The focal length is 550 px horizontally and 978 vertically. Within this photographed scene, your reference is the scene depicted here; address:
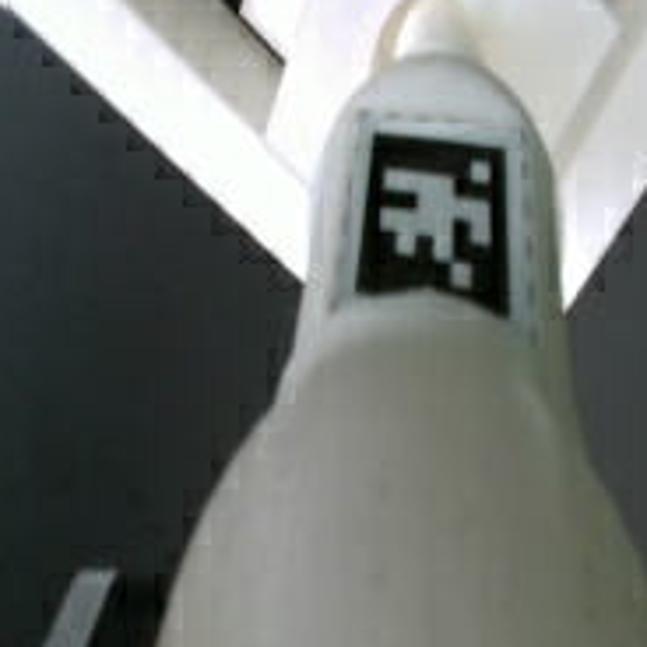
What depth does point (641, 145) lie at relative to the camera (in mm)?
145

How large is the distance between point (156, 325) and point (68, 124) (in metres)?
0.057

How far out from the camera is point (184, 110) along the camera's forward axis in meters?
0.178

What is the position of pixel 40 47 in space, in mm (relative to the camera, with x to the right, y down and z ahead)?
(-100, -55, 203)

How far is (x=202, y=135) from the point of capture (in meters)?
0.180

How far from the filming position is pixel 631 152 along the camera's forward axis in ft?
0.479

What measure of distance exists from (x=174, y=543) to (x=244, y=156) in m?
0.162

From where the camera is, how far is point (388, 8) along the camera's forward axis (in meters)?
0.119

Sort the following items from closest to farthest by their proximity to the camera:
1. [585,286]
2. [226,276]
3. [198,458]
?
[585,286] → [226,276] → [198,458]

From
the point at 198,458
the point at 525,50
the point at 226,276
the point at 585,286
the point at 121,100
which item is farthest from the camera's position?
the point at 198,458

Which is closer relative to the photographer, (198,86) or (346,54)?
(346,54)

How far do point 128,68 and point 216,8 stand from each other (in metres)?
0.029

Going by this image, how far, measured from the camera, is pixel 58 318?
0.251m

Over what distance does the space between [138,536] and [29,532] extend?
6.3 centimetres

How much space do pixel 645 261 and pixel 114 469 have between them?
9.57 inches

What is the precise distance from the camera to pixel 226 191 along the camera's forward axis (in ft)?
0.607

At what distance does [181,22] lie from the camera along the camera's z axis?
0.577 feet

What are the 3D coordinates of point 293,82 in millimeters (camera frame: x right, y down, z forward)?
(-7, -32, 130)

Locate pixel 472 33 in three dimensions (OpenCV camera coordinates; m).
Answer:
(0.032, -0.035, 0.117)

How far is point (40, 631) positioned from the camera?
1.150ft

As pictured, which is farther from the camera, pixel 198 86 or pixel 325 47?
pixel 198 86

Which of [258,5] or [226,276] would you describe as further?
[226,276]

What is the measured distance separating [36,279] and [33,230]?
15mm
